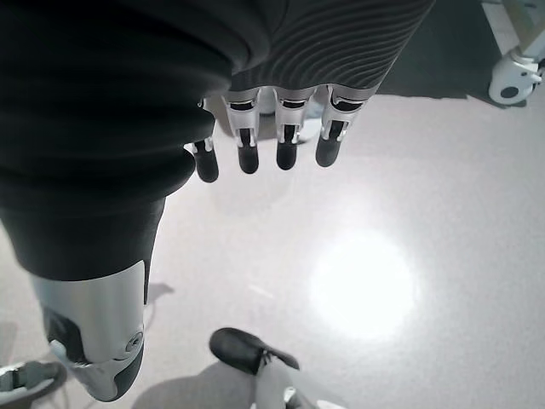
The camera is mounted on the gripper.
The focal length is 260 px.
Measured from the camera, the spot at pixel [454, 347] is 0.53 meters away.
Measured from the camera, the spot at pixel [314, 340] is 0.55 meters away.
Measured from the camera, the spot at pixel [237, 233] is 0.63 meters away.
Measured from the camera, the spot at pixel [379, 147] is 0.67 meters away.
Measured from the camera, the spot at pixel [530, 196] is 0.62 meters away.
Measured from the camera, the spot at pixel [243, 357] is 0.53 meters away.
